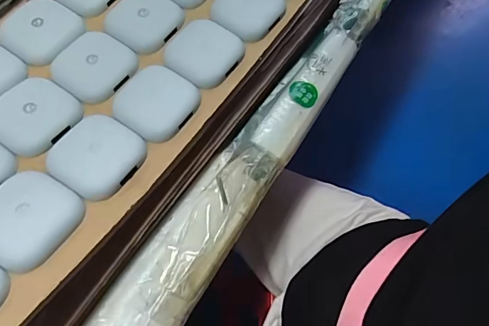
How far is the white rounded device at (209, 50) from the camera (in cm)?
40.1
